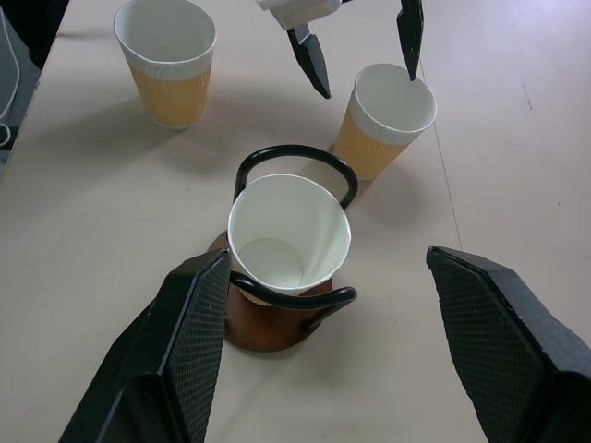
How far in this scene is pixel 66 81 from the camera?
1.105 feet

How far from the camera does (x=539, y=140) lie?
446mm

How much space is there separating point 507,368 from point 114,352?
70 mm

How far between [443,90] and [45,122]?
42.8 centimetres

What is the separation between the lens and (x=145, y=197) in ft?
1.00

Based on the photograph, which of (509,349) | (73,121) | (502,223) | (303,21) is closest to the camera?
(509,349)

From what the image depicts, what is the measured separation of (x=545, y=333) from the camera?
62mm

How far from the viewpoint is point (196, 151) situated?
1.100 feet

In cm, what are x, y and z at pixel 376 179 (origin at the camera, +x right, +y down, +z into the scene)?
(8.5, -4.2, 36.5)

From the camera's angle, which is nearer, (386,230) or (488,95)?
(386,230)

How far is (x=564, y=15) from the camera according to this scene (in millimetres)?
592

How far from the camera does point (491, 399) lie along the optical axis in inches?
2.82

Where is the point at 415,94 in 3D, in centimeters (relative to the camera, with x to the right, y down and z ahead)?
(10.8, -11.0, 31.5)

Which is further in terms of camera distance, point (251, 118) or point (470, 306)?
point (251, 118)

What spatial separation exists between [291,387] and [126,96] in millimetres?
298

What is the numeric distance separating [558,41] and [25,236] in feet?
2.40

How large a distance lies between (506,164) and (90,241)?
432 millimetres

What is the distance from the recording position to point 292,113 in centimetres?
37.7

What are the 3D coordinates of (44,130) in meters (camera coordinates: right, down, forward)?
(-0.213, -0.078, 0.312)

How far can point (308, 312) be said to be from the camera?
0.922 feet

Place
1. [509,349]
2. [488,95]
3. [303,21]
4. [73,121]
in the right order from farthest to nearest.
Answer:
[488,95], [73,121], [303,21], [509,349]

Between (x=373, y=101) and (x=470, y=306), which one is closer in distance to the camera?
(x=470, y=306)

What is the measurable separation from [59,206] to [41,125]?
0.275 feet
